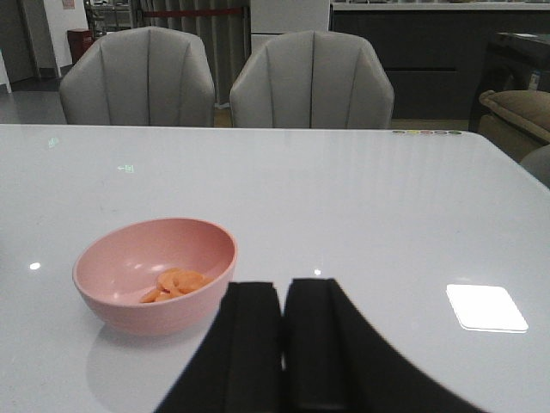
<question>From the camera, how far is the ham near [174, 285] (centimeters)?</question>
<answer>40.1 centimeters.</answer>
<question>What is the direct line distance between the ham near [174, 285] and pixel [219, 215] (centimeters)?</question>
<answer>17.1 centimeters.</answer>
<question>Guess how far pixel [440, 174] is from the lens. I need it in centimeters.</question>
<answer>68.1 centimeters.</answer>
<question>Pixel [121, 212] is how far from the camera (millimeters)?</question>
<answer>567 millimeters.</answer>
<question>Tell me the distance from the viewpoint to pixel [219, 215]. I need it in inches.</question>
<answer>22.1 inches.</answer>
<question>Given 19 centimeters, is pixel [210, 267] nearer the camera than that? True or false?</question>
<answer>False.</answer>
